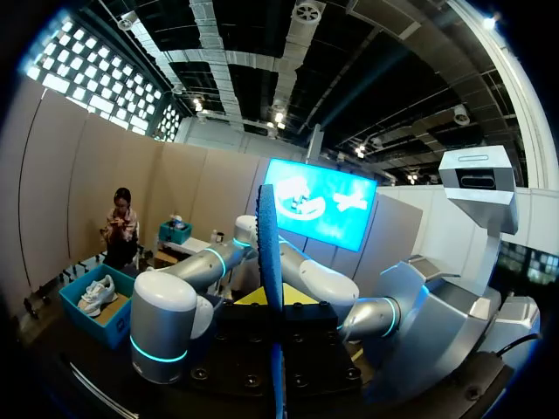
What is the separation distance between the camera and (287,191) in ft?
5.676

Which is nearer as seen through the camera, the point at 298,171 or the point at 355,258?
the point at 298,171

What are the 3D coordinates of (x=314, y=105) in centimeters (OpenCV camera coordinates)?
(117.4, -354.3, 518.8)

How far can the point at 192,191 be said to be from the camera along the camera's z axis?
230.9 centimetres

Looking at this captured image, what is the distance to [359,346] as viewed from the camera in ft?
5.652

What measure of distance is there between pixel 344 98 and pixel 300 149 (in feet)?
10.975

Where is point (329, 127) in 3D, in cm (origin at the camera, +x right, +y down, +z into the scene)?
(185.7, -308.9, 593.6)

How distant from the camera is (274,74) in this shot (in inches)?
156.06

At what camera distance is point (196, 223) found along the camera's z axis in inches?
91.33

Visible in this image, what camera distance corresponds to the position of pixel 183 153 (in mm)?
2307

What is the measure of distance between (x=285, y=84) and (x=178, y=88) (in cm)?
400.7

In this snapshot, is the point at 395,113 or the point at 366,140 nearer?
the point at 395,113

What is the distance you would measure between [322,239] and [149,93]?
267.53 inches

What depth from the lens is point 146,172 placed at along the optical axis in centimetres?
221.0

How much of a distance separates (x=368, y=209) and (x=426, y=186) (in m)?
1.942

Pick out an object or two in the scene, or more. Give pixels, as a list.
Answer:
- insole (269, 253)

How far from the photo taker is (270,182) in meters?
1.780

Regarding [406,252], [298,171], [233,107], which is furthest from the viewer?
[233,107]
